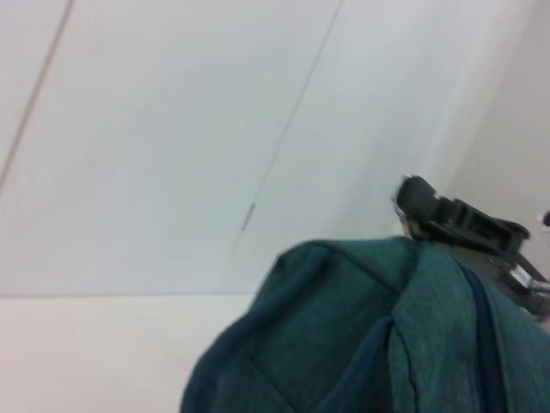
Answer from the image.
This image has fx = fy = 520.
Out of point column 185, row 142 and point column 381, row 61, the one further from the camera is point column 381, row 61.
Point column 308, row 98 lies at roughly 72.6 centimetres from the camera.
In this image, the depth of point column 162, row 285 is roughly 63.4 centimetres.
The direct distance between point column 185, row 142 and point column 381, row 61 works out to 42.7 centimetres.
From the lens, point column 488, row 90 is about 142.8 centimetres away.
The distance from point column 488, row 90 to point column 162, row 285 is 114.7 centimetres.
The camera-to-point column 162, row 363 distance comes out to 46.1 centimetres.
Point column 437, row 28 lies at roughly 96.9 centimetres from the camera.
